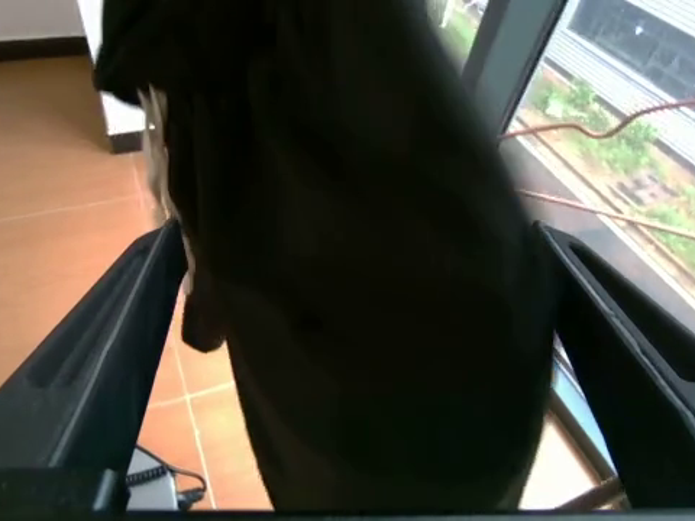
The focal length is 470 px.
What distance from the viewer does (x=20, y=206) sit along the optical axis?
147.5 cm

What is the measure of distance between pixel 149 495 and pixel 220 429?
0.355m

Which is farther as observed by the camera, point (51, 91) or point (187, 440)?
point (51, 91)

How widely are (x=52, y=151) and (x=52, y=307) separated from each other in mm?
725

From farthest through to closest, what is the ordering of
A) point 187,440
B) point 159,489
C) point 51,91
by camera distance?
1. point 51,91
2. point 187,440
3. point 159,489

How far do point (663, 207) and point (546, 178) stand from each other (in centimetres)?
31.0

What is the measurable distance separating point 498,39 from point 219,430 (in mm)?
1250

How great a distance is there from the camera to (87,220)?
1.506m

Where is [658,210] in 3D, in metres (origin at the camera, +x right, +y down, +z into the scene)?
(0.676, -0.109, 1.057)

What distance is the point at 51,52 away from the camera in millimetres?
2089

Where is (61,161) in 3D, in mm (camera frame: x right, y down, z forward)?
(-1042, -362, 1642)

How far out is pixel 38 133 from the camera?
1730 millimetres

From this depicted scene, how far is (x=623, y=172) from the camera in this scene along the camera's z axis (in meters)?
1.097

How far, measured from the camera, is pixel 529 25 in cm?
119.5

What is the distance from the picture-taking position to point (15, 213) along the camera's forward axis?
145.5cm

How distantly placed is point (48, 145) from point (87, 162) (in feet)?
0.590

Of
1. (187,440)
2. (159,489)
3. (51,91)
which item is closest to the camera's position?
(159,489)

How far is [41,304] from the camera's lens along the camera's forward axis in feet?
4.151

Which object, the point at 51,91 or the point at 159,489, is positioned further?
the point at 51,91

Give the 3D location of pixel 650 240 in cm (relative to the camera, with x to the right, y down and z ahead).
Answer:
(68.3, -4.4, 109.4)

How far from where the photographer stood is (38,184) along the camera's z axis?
154.8 centimetres

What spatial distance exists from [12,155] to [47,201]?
0.321 meters
